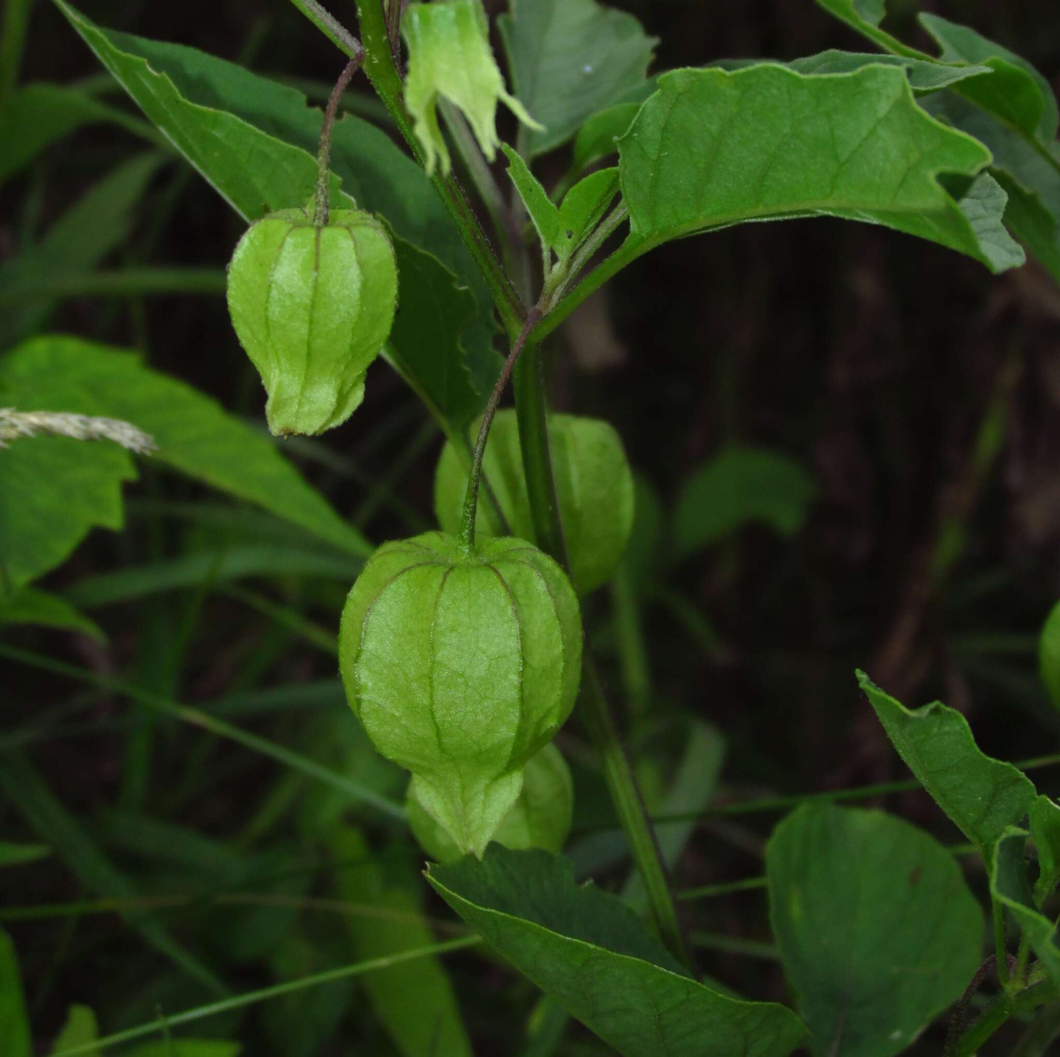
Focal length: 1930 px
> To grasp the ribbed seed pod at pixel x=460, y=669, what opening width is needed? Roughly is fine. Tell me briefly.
My estimate is 26 mm.
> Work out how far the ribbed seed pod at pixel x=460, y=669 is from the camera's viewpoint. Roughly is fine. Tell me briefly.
207 mm or so.
